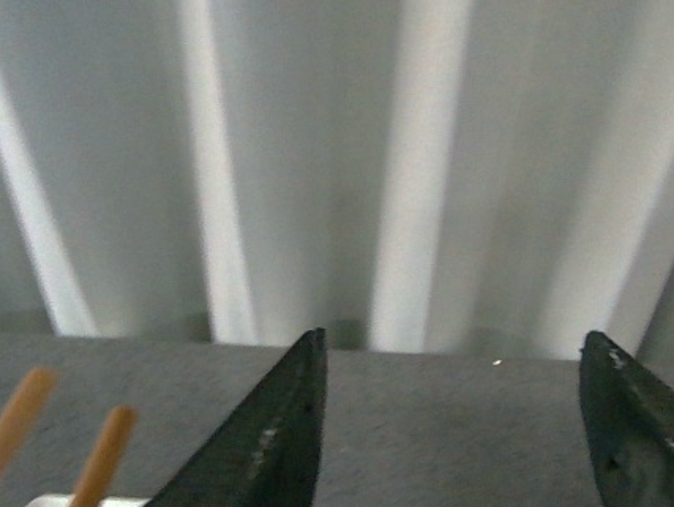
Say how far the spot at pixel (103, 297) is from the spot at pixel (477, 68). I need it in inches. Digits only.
14

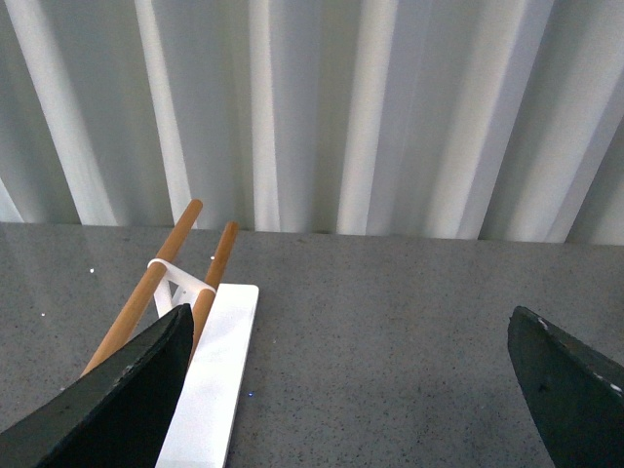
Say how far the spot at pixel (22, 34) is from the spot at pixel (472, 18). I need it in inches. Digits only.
23

